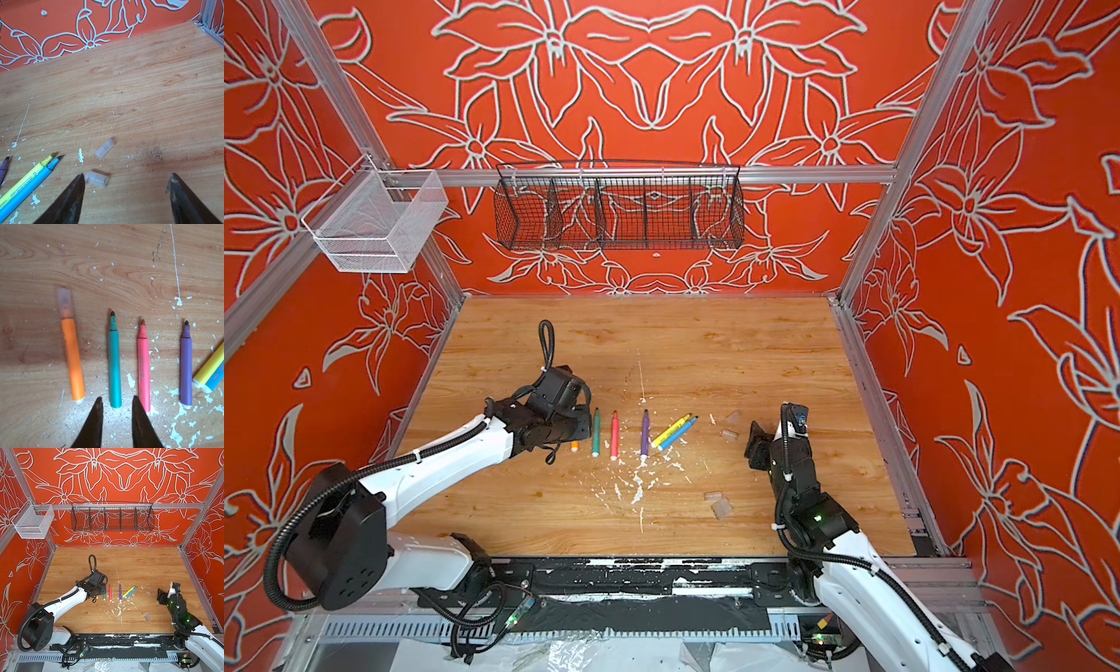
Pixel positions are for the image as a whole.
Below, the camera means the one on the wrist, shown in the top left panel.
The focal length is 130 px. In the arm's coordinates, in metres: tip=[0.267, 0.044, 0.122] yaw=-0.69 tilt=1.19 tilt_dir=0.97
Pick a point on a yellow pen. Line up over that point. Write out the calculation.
Yellow pen: at (19, 186)
Spot straight below the gripper: (143, 200)
Gap right in the image ≈ -0.204 m
Gap up in the image ≈ 0.023 m
Image right, in the arm's axes = (cos(yaw), sin(yaw)) = (cos(-0.69), sin(-0.69)) = (0.771, -0.637)
Image up, in the arm's axes = (-sin(yaw), cos(yaw)) = (0.637, 0.771)
Move = gap right × image right + gap up × image up = -0.204 × (0.771, -0.637) + 0.023 × (0.637, 0.771) = (-0.143, 0.148) m
Target = tip + move = (0.267, 0.044) + (-0.143, 0.148) = (0.124, 0.192) m
Distance to move = √((-0.143)² + 0.148²) = 0.206 m
Lined up before the move (within 0.02 m)? 0.206 ≥ 0.02, so no
